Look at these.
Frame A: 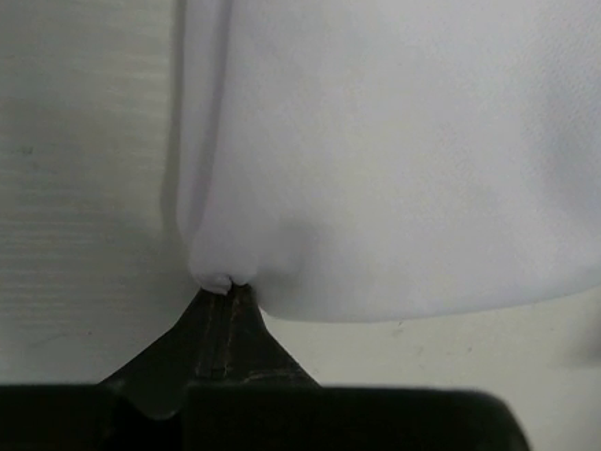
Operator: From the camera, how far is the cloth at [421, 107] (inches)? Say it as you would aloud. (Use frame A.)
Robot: five inches
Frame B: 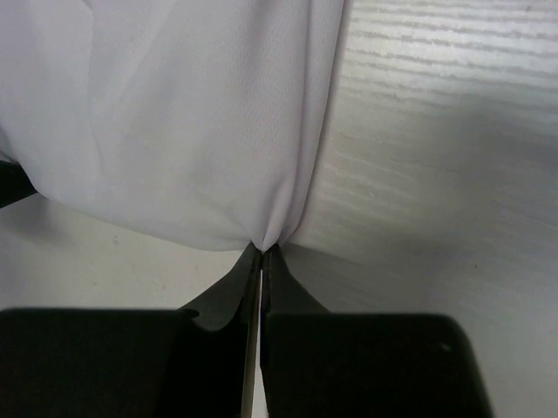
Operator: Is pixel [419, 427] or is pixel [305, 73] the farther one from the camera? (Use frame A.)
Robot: pixel [305, 73]
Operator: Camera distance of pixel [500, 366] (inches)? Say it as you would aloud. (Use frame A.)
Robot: nine inches
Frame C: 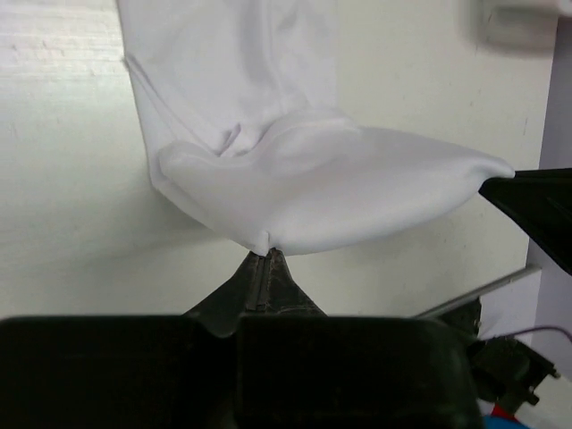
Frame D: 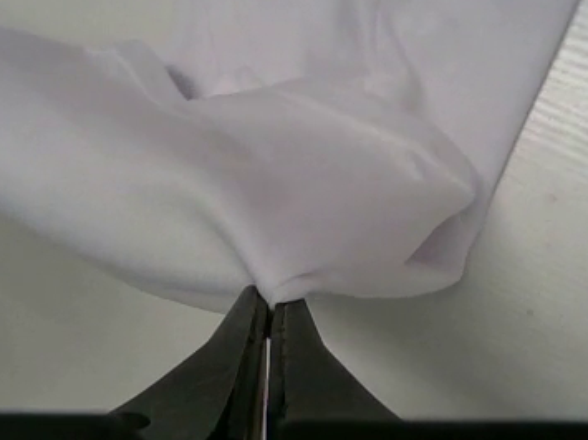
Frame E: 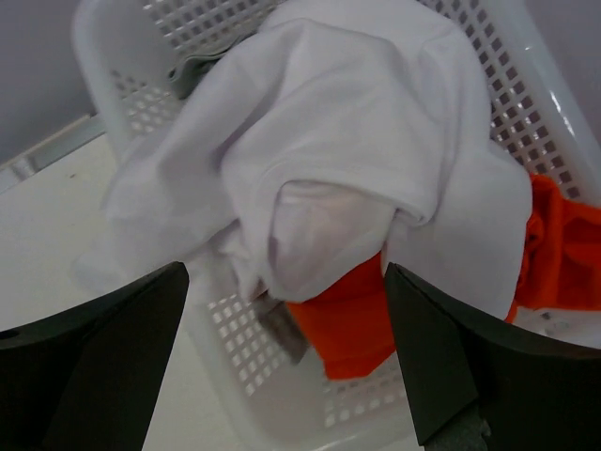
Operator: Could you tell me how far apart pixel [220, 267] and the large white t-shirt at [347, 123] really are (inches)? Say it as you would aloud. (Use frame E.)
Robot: five inches
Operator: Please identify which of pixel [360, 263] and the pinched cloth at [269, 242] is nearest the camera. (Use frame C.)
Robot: the pinched cloth at [269, 242]
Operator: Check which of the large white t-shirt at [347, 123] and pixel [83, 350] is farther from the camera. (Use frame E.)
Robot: the large white t-shirt at [347, 123]
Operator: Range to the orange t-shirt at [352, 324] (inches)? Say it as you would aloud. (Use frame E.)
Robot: nine inches
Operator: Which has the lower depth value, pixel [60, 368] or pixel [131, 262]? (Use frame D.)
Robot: pixel [131, 262]
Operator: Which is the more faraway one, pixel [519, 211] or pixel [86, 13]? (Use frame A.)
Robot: pixel [519, 211]
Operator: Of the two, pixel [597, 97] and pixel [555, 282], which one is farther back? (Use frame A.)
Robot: pixel [555, 282]
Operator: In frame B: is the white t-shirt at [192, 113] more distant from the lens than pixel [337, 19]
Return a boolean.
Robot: true
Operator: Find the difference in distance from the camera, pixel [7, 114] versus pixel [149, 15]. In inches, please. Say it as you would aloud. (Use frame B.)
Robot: three inches
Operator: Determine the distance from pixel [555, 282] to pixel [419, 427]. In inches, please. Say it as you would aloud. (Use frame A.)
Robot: six inches
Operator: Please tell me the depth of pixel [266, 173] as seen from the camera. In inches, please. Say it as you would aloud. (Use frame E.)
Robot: nine inches
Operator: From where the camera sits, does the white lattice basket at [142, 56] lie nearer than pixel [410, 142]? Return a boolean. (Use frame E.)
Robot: false
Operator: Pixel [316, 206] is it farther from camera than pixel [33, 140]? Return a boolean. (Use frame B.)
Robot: false
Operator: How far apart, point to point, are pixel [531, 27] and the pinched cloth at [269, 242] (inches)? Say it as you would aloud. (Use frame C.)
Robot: twenty-three inches
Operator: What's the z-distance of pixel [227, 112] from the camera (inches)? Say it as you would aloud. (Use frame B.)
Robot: five inches
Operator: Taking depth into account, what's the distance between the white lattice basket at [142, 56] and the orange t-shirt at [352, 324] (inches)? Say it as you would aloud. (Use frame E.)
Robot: ten inches
